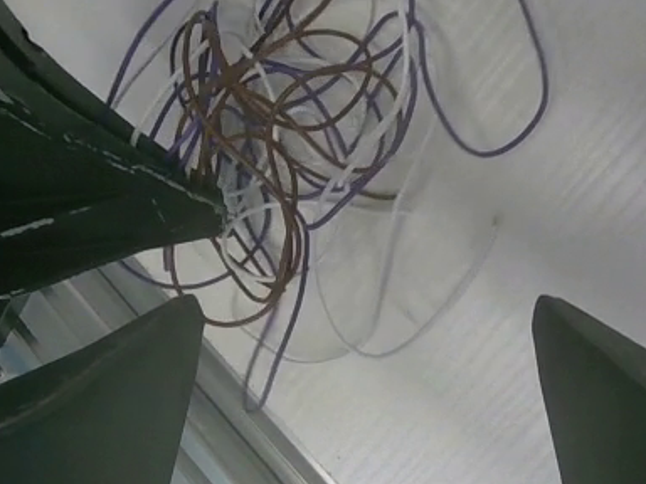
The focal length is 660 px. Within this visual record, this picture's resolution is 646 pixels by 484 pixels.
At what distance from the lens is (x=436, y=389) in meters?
0.236

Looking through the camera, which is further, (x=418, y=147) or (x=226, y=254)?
(x=226, y=254)

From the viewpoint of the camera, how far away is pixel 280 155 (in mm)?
255

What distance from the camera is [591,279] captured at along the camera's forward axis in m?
0.206

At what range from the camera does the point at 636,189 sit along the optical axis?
19.6 centimetres

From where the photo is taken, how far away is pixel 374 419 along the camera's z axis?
0.821 ft

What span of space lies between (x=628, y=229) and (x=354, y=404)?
0.391 ft

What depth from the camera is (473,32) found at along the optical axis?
0.706ft

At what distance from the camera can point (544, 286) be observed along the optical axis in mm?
213

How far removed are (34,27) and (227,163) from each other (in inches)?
4.92

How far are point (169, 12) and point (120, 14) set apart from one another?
0.086ft

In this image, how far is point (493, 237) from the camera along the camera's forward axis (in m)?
0.220

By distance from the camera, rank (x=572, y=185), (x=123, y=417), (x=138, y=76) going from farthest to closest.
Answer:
(x=138, y=76) > (x=572, y=185) > (x=123, y=417)

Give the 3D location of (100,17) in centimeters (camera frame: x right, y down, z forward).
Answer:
(-9.6, -9.7, 29.1)

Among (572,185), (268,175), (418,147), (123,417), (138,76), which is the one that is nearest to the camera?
(123,417)

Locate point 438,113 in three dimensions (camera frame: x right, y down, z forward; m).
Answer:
(0.040, -0.045, 0.224)

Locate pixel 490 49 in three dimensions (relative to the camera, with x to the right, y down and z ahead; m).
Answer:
(0.056, -0.064, 0.213)

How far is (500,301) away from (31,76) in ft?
0.514

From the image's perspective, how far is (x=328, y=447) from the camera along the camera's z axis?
0.262 m

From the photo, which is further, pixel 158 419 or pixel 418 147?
pixel 418 147

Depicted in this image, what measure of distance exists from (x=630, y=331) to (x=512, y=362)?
0.040 metres

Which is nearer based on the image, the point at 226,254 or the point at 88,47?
the point at 226,254

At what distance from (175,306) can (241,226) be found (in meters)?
0.131
